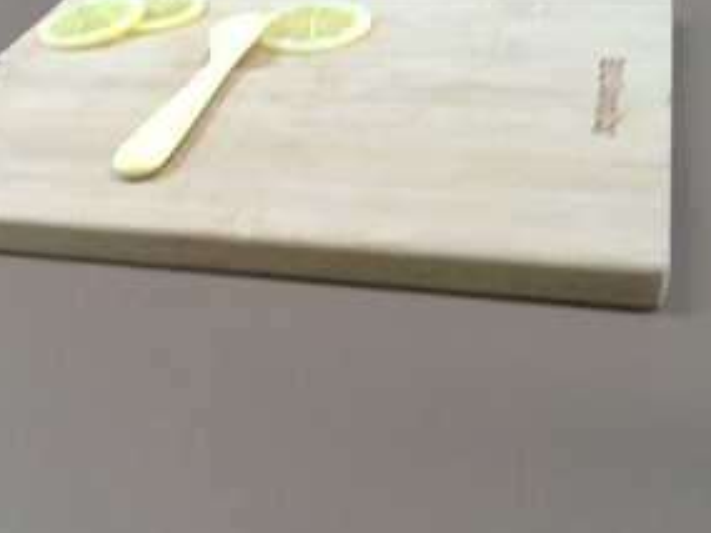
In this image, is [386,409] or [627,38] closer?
[386,409]

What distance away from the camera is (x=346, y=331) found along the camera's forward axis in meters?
0.328

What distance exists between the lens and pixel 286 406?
29.9 centimetres

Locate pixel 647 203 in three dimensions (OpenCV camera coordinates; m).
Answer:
(0.099, -0.020, 0.350)

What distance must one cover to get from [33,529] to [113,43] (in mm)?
311

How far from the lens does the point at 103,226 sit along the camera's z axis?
36.2cm

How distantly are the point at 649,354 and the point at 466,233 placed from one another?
0.072 m

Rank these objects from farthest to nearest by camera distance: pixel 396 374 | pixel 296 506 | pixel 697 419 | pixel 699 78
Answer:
pixel 699 78
pixel 396 374
pixel 697 419
pixel 296 506

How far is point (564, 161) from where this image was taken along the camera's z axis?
14.82 inches

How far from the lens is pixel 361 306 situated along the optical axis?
338 millimetres

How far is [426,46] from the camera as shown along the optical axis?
1.543 feet

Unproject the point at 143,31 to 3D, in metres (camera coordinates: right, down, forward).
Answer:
(-0.112, -0.123, 0.512)

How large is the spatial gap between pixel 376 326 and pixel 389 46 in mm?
190

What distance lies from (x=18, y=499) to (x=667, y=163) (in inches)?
10.05

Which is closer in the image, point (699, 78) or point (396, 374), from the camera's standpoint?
point (396, 374)

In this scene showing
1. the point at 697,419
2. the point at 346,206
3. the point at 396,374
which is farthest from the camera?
the point at 346,206

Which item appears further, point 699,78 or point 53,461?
point 699,78

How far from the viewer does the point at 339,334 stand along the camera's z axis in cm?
32.7

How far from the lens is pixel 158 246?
0.360 metres

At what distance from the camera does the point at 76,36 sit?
51.0cm

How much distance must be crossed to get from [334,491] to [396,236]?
0.345 ft

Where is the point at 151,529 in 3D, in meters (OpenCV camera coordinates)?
(-0.057, 0.073, 0.260)

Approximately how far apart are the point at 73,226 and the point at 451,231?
0.142m
